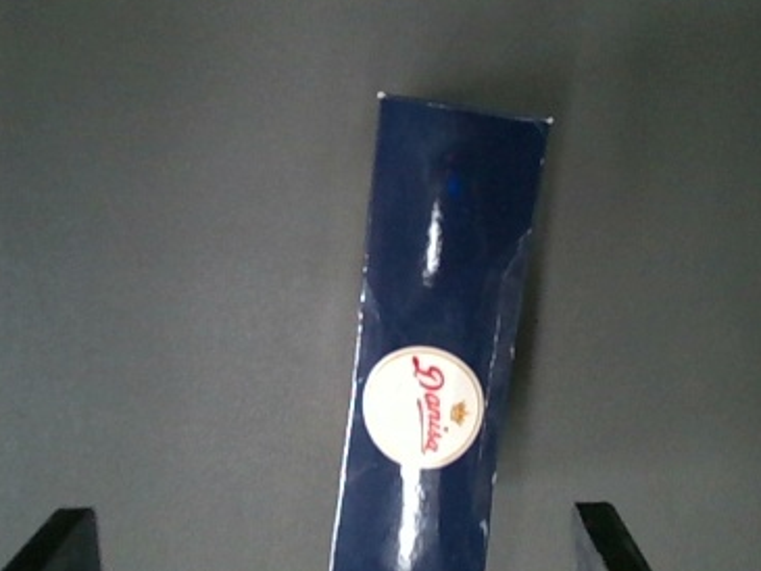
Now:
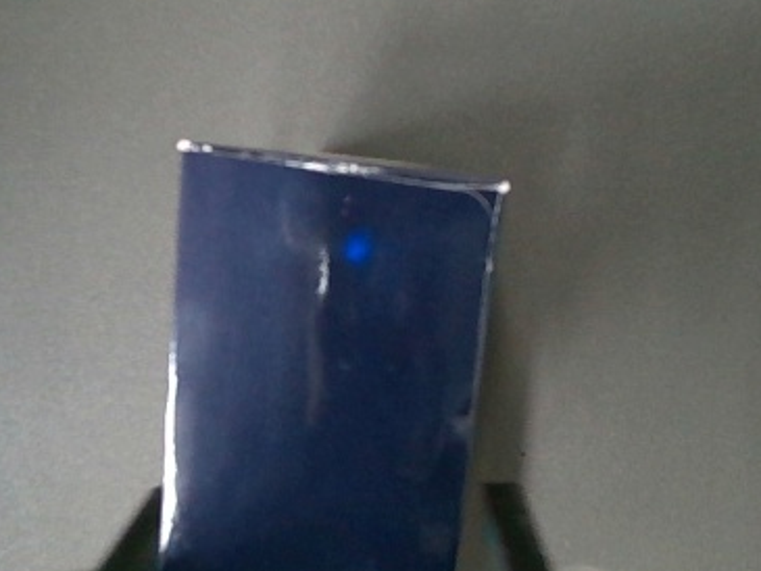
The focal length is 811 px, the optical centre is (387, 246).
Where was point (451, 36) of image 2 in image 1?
[494, 25]
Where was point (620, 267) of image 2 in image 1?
[607, 190]
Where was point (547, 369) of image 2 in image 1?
[555, 262]
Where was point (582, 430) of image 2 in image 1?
[579, 304]
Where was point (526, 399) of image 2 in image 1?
[540, 282]
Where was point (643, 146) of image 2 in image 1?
[626, 106]
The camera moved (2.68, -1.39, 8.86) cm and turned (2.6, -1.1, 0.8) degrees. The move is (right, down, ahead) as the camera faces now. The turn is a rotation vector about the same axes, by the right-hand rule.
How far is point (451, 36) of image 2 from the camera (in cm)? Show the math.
Match in image 1: (494, 25)
Lens distortion: small
Without the rotation = (494, 25) rotated by (-2.6, 1.1, -0.8) degrees = (506, 62)
Disparity in x = 506 − 451 = 55 px
Pixels from centre = 506 − 387 = 119 px
Depth = (focal length × move right − pixels from centre × move ahead) / disparity = (811 × 2.68 − 119 × 8.86) / 55 = (2173.48 − 1054.34) / 55 = 1119.14 / 55 = 20.3 cm
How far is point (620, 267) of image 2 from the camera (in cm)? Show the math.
Match in image 1: (607, 190)
Lens distortion: small
Without the rotation = (607, 190) rotated by (-2.6, 1.1, -0.8) degrees = (623, 224)
Disparity in y = 224 − 267 = -43 px
Pixels from centre = 224 − 246 = -22 px
Depth = (focal length × move down − pixels from centre × move ahead) / disparity = (811 × (-1.39) − (-22) × 8.86) / (-43) = (-1127.29 − (-194.92)) / (-43) = -932.37 / (-43) = 21.7 cm
